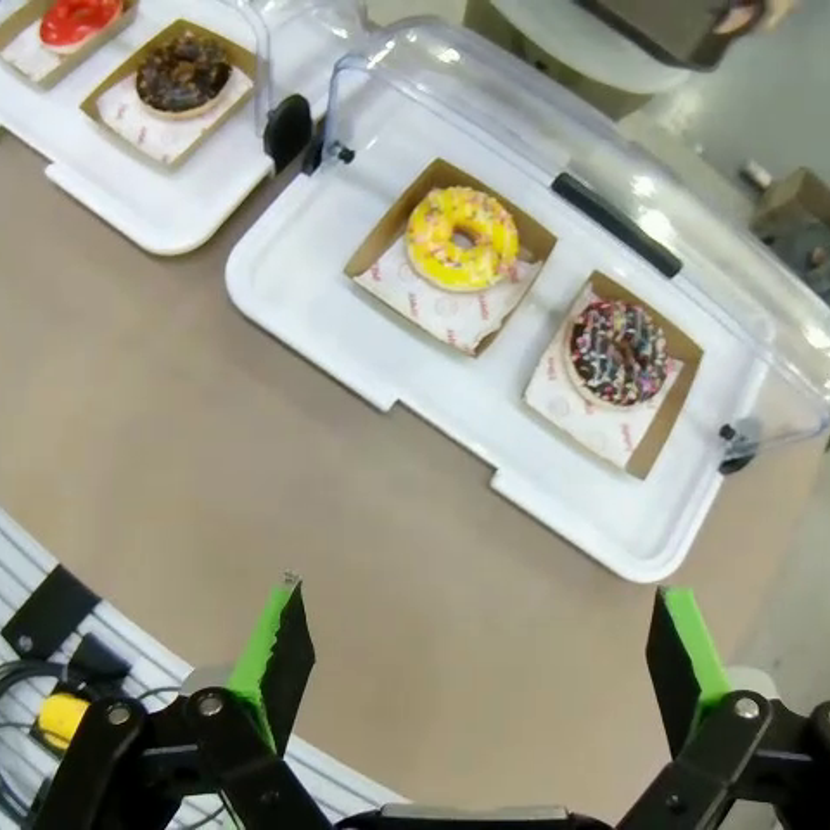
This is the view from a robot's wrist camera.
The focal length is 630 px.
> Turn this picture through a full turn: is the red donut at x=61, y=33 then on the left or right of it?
left
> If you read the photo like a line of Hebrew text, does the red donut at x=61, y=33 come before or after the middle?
after
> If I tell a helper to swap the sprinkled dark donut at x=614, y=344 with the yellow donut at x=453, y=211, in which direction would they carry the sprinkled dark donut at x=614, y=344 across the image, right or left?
left
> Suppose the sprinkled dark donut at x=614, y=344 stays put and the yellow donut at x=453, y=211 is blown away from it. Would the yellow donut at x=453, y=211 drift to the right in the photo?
no
